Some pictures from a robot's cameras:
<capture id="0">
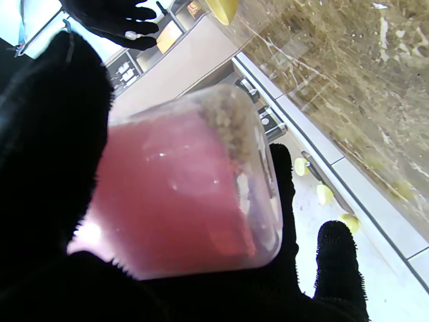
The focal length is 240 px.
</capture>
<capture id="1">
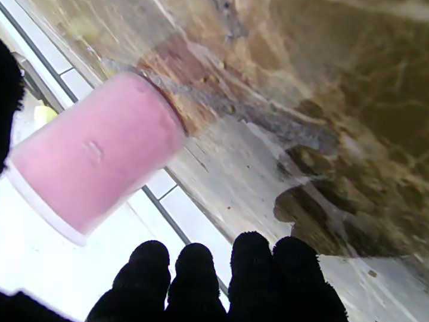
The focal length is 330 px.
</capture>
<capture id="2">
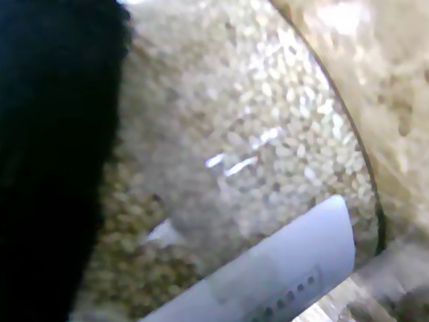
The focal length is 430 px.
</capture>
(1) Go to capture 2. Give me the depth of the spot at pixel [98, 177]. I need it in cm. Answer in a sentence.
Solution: Seen from the camera, the spot at pixel [98, 177] lies at a depth of 7.1 centimeters.
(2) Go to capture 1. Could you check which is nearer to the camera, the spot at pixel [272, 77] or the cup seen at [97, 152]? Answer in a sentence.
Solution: For the spot at pixel [272, 77] versus the cup seen at [97, 152], closer to the camera is the spot at pixel [272, 77].
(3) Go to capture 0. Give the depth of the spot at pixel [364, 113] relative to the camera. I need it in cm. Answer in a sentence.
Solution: From the lens, the spot at pixel [364, 113] is about 30.1 centimeters away.
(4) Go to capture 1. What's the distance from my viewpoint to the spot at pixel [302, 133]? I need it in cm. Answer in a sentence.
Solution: The spot at pixel [302, 133] appears at a camera distance of 9.9 centimeters.
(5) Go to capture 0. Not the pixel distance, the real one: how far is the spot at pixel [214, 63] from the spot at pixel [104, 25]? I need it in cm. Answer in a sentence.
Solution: The real-world distance between the spot at pixel [214, 63] and the spot at pixel [104, 25] is approximately 52.7 centimeters.
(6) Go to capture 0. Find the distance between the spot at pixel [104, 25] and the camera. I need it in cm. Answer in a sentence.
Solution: The depth at the spot at pixel [104, 25] is 33.5 centimeters.
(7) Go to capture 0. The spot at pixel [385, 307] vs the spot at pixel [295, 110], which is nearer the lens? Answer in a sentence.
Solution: Between the spot at pixel [295, 110] and the spot at pixel [385, 307], the nearer to the camera turns out to be the spot at pixel [385, 307].
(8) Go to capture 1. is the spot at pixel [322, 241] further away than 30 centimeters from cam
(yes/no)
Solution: no
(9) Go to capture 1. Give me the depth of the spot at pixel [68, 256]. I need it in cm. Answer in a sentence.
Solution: Measured from the camera, the spot at pixel [68, 256] is 42.3 centimeters away.
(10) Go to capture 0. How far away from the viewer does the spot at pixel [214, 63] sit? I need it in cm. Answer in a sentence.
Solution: The depth of the spot at pixel [214, 63] is 82.1 centimeters.
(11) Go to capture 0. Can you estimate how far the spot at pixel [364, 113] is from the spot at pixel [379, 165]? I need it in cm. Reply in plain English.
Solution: Straight-line distance, the spot at pixel [379, 165] to the spot at pixel [364, 113]: 11.0 centimeters.
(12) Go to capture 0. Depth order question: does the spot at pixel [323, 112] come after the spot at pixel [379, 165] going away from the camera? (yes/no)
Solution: yes
